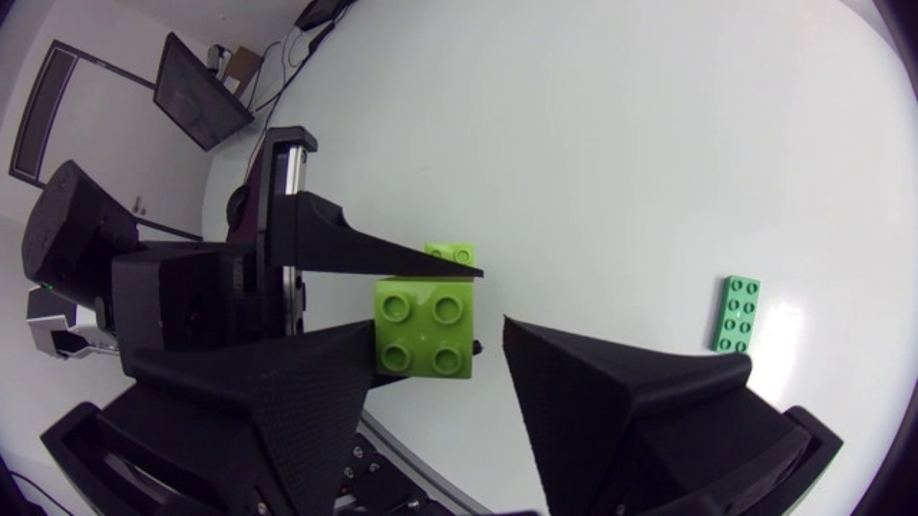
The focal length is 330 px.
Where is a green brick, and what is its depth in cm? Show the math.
Location: (422, 306)
Opposite edges: (376, 328), (472, 328)
Span in pixels = 472 - 376 = 96 px
Physical span ≈ 3.1 cm
Distance = focal length × physical span / span in pixels = 330 × 3.1 / 96 = 10.7 cm
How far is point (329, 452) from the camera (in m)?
0.073
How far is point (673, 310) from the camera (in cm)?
22.3
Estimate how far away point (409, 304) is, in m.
0.100
